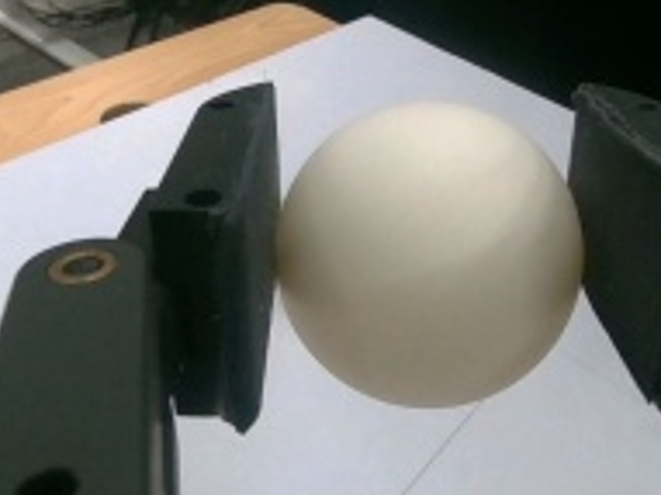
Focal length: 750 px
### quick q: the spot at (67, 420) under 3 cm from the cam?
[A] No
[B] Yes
A

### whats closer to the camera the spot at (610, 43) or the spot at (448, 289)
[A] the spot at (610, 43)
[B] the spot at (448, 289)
B

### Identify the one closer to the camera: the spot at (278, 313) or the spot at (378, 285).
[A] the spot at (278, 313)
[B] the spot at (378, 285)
B

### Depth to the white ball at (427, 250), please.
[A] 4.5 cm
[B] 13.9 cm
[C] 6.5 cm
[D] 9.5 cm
D

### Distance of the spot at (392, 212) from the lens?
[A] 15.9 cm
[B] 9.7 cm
B

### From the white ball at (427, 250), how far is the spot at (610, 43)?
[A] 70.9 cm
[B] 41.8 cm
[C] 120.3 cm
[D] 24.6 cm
C

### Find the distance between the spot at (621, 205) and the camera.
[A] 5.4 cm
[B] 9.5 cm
B

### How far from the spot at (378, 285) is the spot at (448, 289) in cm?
0.9 cm

